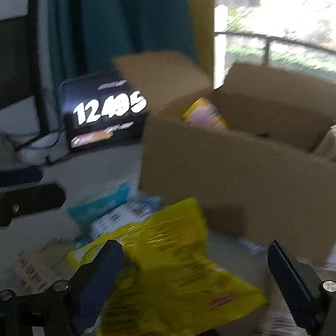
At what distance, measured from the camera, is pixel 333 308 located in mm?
45

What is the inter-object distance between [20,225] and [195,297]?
30.3 centimetres

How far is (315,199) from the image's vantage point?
0.589 feet

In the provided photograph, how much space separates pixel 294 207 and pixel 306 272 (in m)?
0.144

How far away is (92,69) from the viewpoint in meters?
0.544

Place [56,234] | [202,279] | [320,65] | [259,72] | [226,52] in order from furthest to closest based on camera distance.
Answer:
1. [226,52]
2. [320,65]
3. [259,72]
4. [56,234]
5. [202,279]

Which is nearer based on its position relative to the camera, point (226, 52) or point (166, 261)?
point (166, 261)

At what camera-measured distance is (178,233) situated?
0.157 m

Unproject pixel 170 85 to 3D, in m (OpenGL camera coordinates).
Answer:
(0.002, 0.136, -0.342)

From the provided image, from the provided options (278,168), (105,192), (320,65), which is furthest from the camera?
(320,65)

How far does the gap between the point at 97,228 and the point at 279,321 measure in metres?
0.182

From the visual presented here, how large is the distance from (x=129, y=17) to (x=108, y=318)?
0.552 meters

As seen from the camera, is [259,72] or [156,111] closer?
[156,111]

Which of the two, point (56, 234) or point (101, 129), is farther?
point (101, 129)

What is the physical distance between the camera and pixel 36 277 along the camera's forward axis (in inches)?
7.22

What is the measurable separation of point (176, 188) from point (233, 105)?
0.266m

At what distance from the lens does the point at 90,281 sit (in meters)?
0.074

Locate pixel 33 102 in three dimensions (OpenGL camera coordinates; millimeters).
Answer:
(-401, 197, -536)

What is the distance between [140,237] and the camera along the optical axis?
0.500 feet

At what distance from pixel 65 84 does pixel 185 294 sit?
495 millimetres

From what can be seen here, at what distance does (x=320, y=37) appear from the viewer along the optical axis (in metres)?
1.203

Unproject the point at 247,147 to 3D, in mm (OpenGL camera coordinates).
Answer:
(80, 21, -210)

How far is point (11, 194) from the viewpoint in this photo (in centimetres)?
11.2
